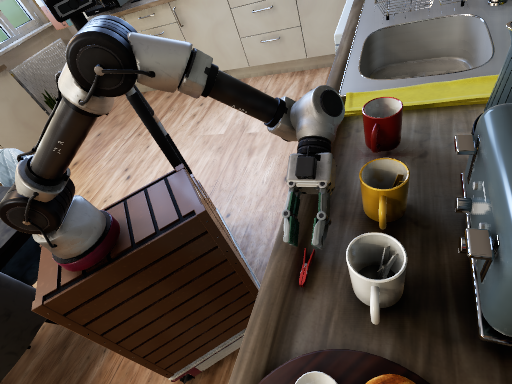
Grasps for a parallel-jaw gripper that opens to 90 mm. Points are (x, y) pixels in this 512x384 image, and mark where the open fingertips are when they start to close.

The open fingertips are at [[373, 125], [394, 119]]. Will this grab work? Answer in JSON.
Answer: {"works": false, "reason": "too_narrow"}

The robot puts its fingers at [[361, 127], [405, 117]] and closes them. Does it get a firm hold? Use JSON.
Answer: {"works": true}

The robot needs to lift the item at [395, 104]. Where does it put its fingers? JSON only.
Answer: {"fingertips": [[362, 128], [405, 116]]}

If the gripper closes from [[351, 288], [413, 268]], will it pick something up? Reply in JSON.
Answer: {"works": true}

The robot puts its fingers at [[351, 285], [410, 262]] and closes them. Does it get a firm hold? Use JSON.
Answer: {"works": true}

